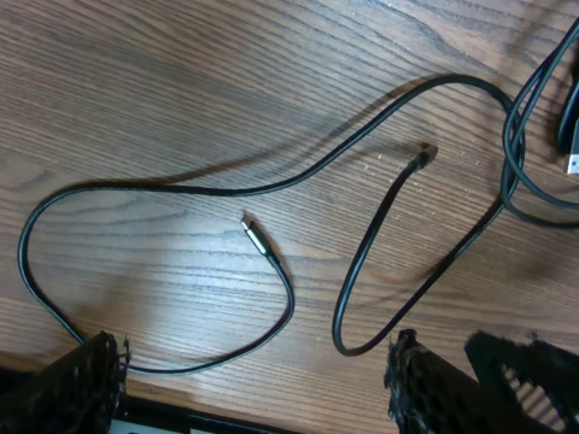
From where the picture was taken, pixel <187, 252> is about 28.4 cm away.
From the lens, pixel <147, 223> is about 27.1 cm away.
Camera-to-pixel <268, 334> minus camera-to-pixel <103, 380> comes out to 24.1 cm.
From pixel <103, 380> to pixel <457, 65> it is 24.2 cm.
